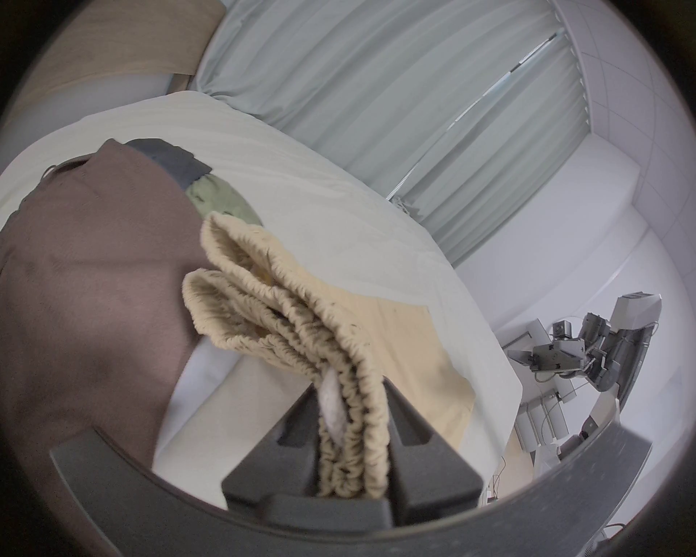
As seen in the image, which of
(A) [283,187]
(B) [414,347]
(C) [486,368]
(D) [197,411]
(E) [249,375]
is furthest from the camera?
(C) [486,368]

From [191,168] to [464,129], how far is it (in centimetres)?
152.0

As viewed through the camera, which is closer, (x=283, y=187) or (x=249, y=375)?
(x=249, y=375)

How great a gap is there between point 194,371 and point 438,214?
1.81 metres

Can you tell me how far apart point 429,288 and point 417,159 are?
102.0 cm

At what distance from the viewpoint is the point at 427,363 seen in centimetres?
31.1

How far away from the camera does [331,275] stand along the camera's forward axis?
31.3 cm

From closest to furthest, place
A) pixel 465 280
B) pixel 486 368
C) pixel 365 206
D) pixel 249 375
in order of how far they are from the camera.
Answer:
pixel 249 375
pixel 486 368
pixel 365 206
pixel 465 280

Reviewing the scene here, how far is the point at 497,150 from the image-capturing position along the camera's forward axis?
103.9cm

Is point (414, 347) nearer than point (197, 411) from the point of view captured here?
No

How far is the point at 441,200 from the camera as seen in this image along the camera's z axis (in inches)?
55.04

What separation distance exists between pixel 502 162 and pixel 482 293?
1.35 m

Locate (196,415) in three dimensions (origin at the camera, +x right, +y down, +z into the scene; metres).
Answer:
(-0.115, 0.104, 0.097)

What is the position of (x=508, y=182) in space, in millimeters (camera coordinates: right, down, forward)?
(1482, -889, 1276)

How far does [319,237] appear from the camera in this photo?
360 millimetres

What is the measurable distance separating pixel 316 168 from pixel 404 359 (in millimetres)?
740

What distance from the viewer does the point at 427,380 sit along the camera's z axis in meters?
0.28

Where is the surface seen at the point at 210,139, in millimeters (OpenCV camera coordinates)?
(-337, -342, 325)

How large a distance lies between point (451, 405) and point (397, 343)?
6.27 inches

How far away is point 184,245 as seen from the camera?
133 millimetres

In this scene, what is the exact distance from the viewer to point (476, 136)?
951 millimetres

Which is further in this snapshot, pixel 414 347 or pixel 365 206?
pixel 365 206

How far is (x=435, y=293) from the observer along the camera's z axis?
598 mm
